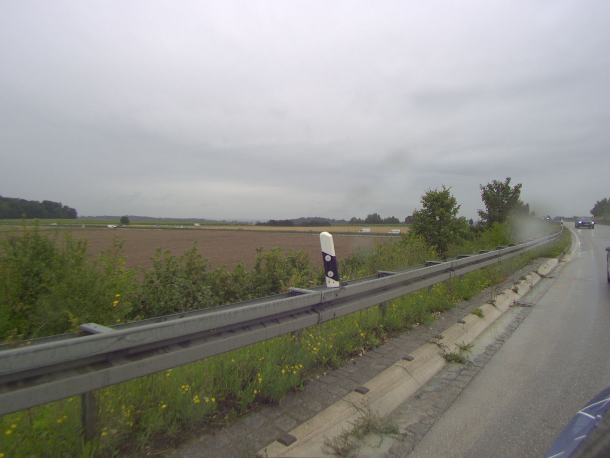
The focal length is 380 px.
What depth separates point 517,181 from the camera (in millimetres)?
34515

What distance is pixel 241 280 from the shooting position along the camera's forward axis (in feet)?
34.8

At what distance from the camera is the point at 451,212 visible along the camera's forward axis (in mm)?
22337

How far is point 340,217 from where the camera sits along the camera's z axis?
3940mm

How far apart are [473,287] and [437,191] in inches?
670

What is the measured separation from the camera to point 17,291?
456cm

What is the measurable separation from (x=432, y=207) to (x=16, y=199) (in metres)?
22.2

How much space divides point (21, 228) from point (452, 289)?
7625 millimetres

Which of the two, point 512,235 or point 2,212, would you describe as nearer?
point 2,212

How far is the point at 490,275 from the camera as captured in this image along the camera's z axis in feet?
31.0

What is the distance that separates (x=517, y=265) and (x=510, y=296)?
475 centimetres

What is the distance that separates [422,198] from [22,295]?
21.9m

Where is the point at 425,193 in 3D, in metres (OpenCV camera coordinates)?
(7.35, -2.11, 23.51)

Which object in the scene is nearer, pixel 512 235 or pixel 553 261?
pixel 553 261

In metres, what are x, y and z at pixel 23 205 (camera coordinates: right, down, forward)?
(-3.71, -0.29, 4.82)

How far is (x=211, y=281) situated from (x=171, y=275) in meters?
0.96

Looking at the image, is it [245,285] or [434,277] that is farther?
[245,285]

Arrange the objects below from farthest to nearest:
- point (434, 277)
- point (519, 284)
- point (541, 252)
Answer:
1. point (541, 252)
2. point (519, 284)
3. point (434, 277)

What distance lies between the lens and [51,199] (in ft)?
16.4

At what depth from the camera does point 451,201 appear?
74.1 ft

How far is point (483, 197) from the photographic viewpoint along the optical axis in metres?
35.4

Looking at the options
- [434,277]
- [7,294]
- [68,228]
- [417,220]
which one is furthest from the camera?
[417,220]

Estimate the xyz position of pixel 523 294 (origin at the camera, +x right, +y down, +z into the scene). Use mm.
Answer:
(4732, 1360, 8484)
